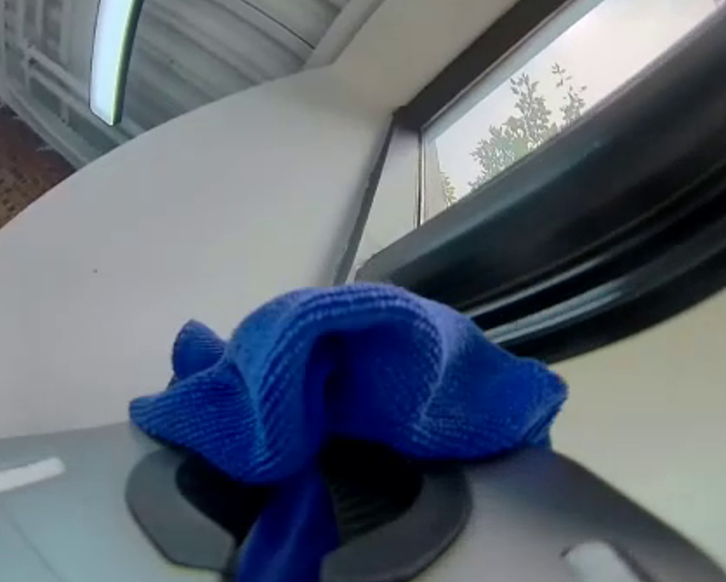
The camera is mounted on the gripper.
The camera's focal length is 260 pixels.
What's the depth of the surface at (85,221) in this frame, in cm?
13.3cm

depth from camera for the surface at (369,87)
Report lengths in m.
0.771m

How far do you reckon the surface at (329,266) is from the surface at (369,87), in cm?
82.0cm

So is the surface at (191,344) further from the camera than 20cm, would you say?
no

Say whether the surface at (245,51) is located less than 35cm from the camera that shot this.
no

